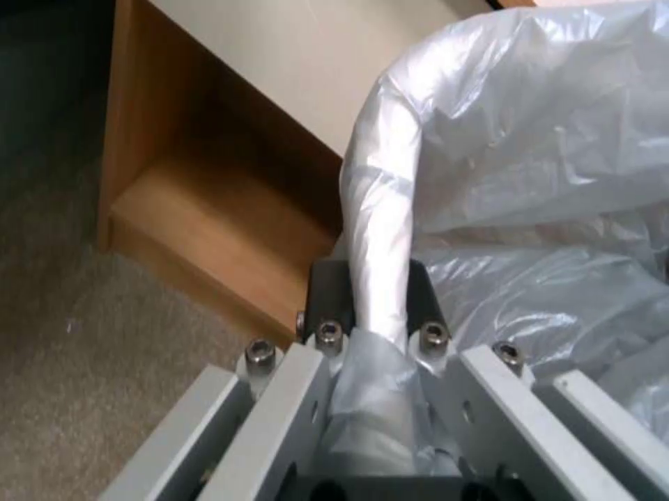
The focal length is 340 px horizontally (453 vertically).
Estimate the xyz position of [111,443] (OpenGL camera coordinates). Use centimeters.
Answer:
(-24.5, -15.8, -36.9)

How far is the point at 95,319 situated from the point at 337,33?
0.388 metres

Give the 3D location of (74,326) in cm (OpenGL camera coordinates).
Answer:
(-31.1, -6.8, -40.4)

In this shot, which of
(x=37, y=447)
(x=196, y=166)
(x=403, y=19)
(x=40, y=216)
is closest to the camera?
(x=403, y=19)

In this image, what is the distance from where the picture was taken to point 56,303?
405mm

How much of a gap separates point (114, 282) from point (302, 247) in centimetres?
27.4

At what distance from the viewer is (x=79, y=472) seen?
0.346 m

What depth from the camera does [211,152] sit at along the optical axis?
0.583 m

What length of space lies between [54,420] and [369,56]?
1.367 feet

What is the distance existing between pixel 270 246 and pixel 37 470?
329 mm

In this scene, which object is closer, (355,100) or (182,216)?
(355,100)

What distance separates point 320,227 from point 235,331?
213 mm

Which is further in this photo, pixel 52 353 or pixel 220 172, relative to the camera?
pixel 220 172

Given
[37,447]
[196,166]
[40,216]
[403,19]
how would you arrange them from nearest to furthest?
[403,19]
[37,447]
[40,216]
[196,166]

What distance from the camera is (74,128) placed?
0.522 meters

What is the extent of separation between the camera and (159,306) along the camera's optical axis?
1.536ft

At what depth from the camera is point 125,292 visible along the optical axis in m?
0.453

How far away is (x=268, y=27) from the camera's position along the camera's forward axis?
0.268 m

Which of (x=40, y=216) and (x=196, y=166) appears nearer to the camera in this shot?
(x=40, y=216)

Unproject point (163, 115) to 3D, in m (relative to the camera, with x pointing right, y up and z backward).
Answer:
(-0.242, 0.144, -0.479)

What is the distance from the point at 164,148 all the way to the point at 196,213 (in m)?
0.103

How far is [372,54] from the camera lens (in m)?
0.264

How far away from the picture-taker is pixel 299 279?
1.770ft
